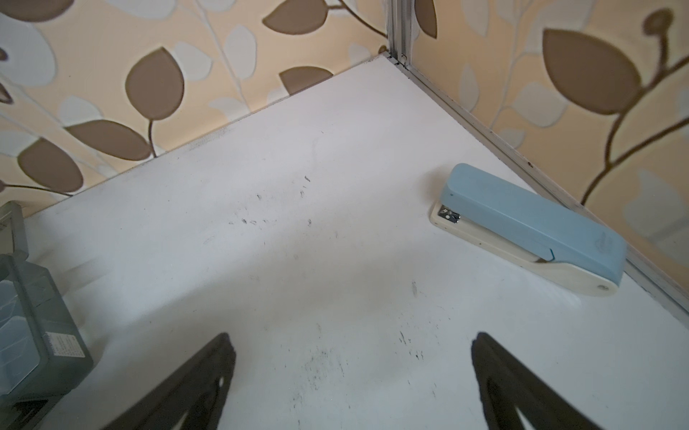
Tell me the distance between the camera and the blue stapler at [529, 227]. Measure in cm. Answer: 19.6cm
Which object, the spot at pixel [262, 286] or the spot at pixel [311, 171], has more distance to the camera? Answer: the spot at pixel [311, 171]
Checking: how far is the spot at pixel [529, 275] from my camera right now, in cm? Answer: 22.9cm
